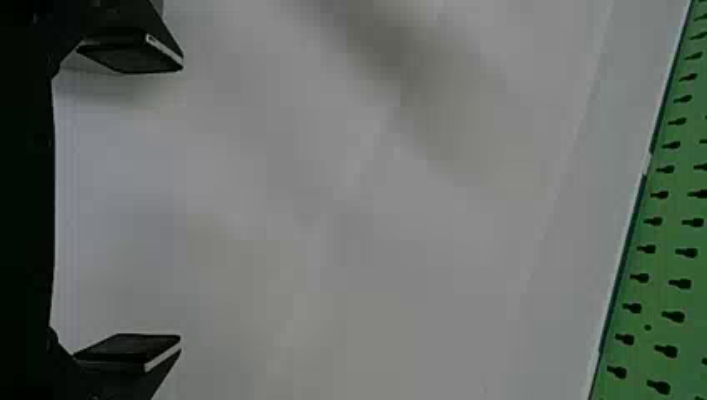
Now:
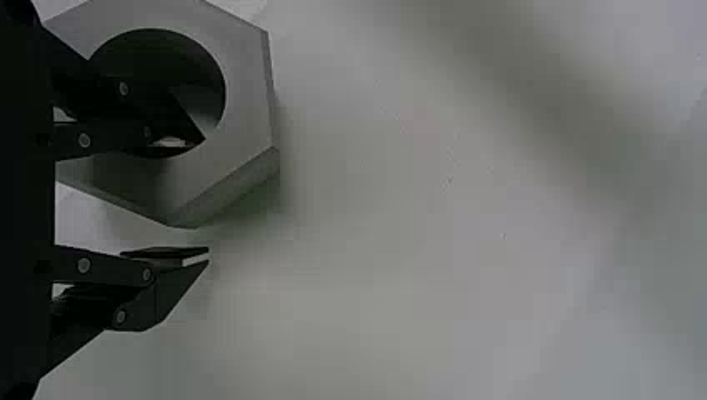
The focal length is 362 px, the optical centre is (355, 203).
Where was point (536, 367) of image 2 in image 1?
[361, 176]
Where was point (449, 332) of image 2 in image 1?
[306, 160]
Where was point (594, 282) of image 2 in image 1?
[389, 124]
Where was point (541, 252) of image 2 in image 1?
[356, 108]
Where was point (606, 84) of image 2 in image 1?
out of view
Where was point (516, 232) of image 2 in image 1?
[339, 97]
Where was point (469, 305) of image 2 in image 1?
[316, 144]
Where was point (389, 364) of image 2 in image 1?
[272, 183]
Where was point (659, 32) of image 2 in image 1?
out of view
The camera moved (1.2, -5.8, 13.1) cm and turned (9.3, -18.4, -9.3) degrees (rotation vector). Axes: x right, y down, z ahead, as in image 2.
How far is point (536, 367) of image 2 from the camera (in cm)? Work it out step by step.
In image 1: (361, 176)
Lens distortion: small
Corrected for the turn = (361, 176) rotated by (-9.3, 18.4, 9.3) degrees = (482, 247)
Shift in y = 247 − 367 = -120 px
Pixels from centre = 247 − 203 = 44 px
Depth = (focal length × move down − pixels from centre × move ahead) ÷ shift = (362 × (-5.8) − 44 × 13.1) ÷ (-120) = (-2099.6 − 576.4) ÷ (-120) = -2676 ÷ (-120) = 22.3 cm
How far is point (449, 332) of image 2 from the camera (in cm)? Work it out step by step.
In image 1: (306, 160)
Lens distortion: small
Corrected for the turn = (306, 160) rotated by (-9.3, 18.4, 9.3) degrees = (426, 221)
Shift in y = 221 − 332 = -111 px
Pixels from centre = 221 − 203 = 18 px
Depth = (focal length × move down − pixels from centre × move ahead) ÷ shift = (362 × (-5.8) − 18 × 13.1) ÷ (-111) = (-2099.6 − 235.8) ÷ (-111) = -2335.4 ÷ (-111) = 21.0 cm
